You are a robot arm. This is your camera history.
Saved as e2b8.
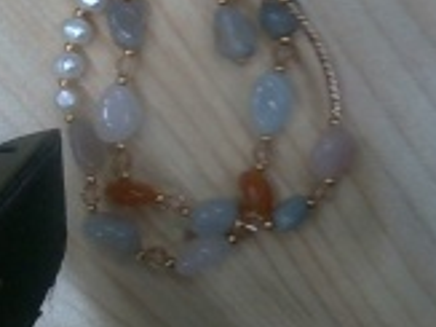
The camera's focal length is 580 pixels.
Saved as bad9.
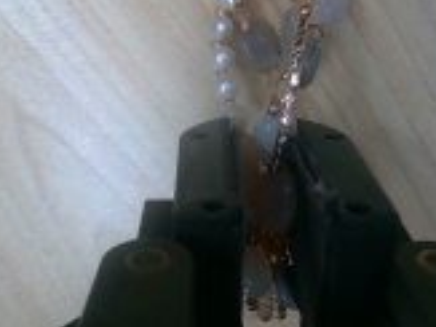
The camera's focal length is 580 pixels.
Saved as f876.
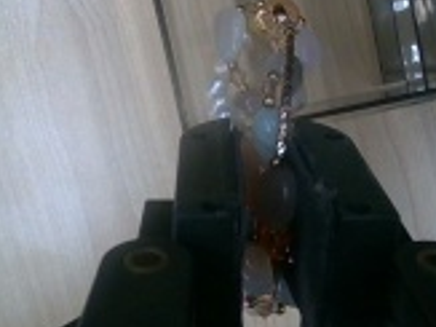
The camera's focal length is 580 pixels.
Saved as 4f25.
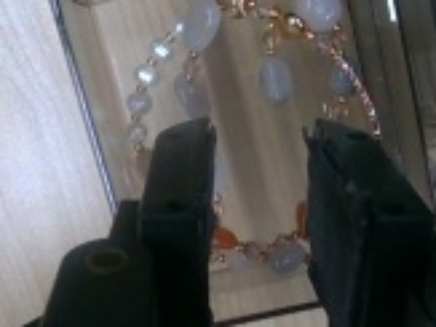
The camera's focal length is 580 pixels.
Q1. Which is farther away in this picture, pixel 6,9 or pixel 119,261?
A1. pixel 6,9

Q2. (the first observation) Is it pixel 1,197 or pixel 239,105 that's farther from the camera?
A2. pixel 239,105

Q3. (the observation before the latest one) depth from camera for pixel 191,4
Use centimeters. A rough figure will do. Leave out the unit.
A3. 24

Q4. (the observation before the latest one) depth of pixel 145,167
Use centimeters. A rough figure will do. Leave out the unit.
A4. 25

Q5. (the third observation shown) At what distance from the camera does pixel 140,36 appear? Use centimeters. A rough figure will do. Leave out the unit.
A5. 24

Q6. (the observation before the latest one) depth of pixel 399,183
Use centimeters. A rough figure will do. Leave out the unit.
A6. 25

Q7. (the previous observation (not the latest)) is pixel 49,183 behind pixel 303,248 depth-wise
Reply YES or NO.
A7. YES

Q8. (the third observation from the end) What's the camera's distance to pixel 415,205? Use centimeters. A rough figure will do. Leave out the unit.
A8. 13

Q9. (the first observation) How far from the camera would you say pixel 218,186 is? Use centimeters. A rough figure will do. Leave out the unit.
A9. 12

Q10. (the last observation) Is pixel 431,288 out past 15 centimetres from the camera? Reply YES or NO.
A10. NO

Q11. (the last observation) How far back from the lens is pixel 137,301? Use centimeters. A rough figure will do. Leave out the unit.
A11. 7

